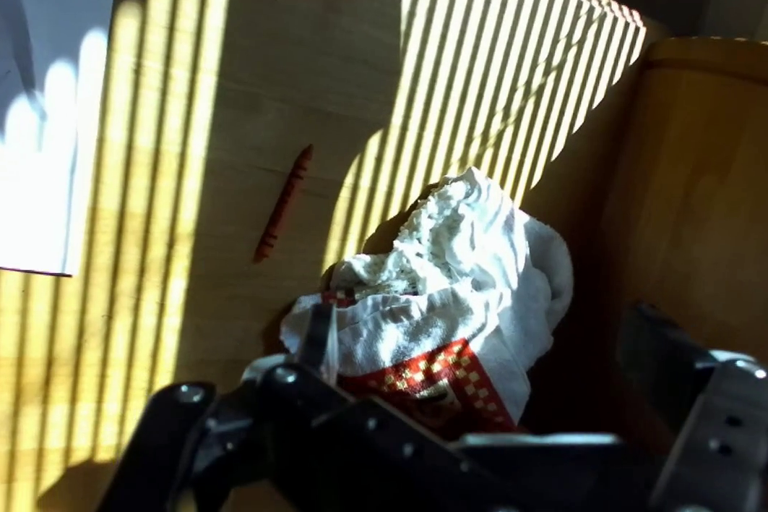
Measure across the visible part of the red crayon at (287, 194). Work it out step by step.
Physical size ≈ 9.1 cm
Endpoints: (258, 262), (309, 144)
Apparent size = √((309 − 258)² + (262 − 144)²) = 129 px
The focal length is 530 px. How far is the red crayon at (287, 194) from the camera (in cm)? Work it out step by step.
Distance from the camera = focal length × physical size ÷ apparent size = 530 × 9.1 ÷ 129 = 37.4 cm
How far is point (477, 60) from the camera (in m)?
0.413
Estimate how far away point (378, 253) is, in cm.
41.9
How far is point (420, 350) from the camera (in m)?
0.385
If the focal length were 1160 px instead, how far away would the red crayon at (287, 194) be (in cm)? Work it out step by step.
Distance from the camera = focal length × physical size ÷ apparent size = 1160 × 9.1 ÷ 129 = 81.8 cm
